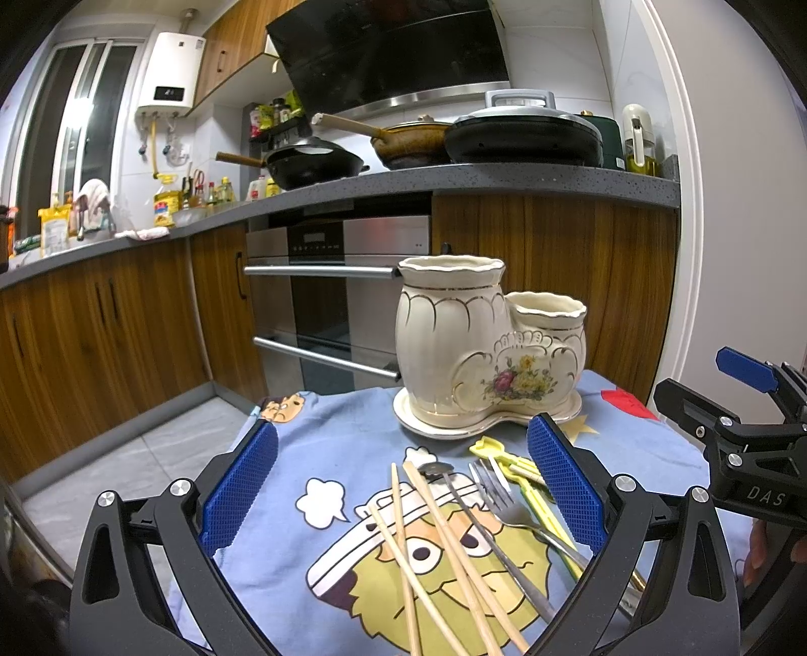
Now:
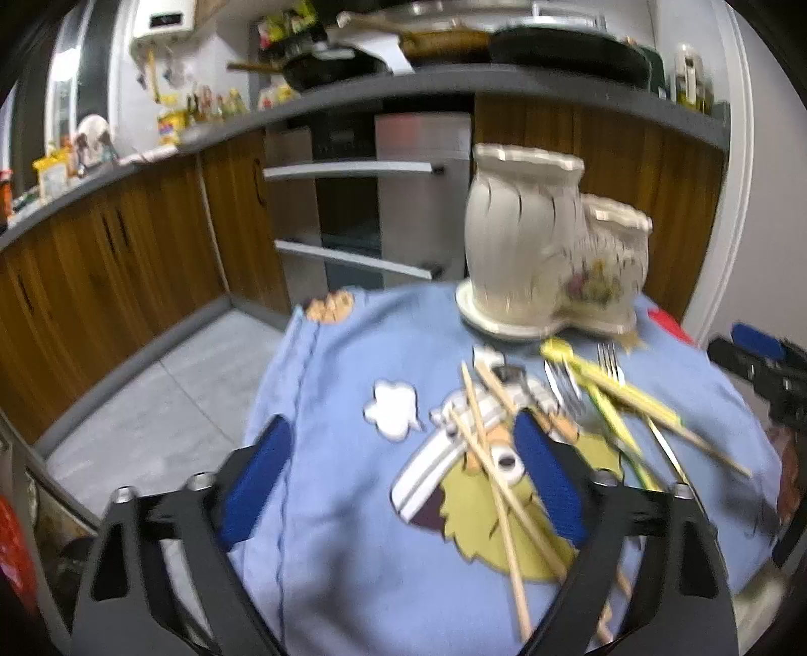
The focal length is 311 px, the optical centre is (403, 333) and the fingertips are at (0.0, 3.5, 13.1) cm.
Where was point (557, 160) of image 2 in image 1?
[469, 267]
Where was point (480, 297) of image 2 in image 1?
[411, 402]
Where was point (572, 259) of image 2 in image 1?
[494, 359]
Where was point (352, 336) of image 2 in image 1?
[296, 435]
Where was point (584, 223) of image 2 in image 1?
[508, 322]
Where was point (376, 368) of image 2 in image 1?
[312, 466]
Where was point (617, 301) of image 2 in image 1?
[552, 391]
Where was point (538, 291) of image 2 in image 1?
[462, 394]
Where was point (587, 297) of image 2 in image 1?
[519, 393]
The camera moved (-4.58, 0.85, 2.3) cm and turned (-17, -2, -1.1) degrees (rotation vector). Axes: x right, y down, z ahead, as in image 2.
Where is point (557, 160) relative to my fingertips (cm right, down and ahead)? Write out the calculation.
In image 1: (469, 267)
Lens distortion: too large to triangulate
Estimated depth ≈ 15.9 cm
Right of the camera ≈ 9.8 cm
Down from the camera ≈ -11.0 cm
Offset = (right, down, depth) - fingertips = (9.8, -11.0, 15.9) - (0.0, 3.5, 13.1) = (9.8, -14.5, 2.8) cm
Between the fingers? no
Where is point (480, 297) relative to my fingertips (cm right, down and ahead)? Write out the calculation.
In image 1: (411, 402)
Lens distortion: small
Corrected for the turn = (411, 402) rotated by (17, 2, 1.1) degrees = (421, 309)
Shift in x = 421 - 480 = -59 px
Pixels from centre = 421 - 403 = 18 px
Depth = (focal length * move right - pixels from centre * move ahead) / shift = (311 * (-4.58) - 18 * 2.3) / (-59) = (-1424.38 - 41.4) / (-59) = -1465.78 / (-59) = 24.8 cm
Right of the camera = (x - centre x) * depth / focal length = (480 - 403) * 24.8 / 311 = 6.1 cm
Down from the camera = (y - centre y) * depth / focal length = (297 - 333) * 24.8 / 311 = -2.9 cm
Offset = (right, down, depth) - fingertips = (6.1, -2.9, 24.8) - (0.0, 3.5, 13.1) = (6.1, -6.4, 11.7) cm
Between the fingers? no
